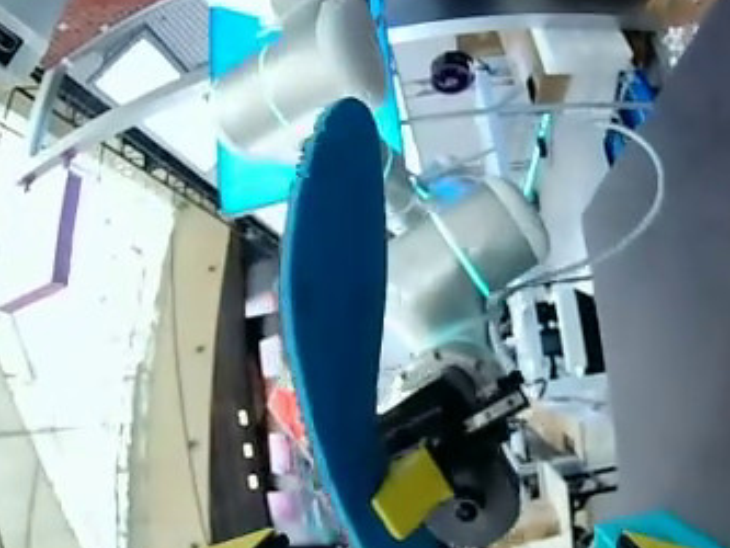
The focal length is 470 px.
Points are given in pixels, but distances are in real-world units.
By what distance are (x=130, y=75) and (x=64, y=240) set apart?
1.422m

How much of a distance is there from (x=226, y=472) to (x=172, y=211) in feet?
11.881

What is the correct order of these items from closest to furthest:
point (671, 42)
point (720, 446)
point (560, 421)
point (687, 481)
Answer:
point (720, 446) → point (687, 481) → point (671, 42) → point (560, 421)

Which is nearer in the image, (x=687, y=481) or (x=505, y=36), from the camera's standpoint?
(x=687, y=481)

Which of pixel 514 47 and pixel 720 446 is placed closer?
pixel 720 446

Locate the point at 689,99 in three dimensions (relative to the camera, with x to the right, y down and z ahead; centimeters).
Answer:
(38.3, -24.3, 44.9)

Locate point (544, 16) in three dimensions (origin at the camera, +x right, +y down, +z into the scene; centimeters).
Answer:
(69.3, -115.1, 167.5)

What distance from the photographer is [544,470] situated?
221.9 centimetres

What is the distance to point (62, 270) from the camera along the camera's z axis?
190.8 cm

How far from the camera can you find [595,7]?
1613 millimetres

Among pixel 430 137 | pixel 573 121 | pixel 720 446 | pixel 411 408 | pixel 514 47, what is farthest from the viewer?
pixel 430 137

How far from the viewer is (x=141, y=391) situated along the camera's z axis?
5166 millimetres

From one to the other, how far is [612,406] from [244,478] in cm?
618.9

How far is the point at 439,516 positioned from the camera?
10.39 inches

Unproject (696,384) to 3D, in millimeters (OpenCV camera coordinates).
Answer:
(458, 139, 513)

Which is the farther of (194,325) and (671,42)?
(194,325)

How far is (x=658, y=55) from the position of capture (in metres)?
1.631

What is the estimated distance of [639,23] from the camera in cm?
162.5

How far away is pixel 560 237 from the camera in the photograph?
13.648ft

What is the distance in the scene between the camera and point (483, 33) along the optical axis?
8.600 feet

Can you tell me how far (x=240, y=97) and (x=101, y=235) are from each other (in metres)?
5.205

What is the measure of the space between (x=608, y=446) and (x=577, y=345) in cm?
95.1

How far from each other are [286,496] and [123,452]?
99.96 inches
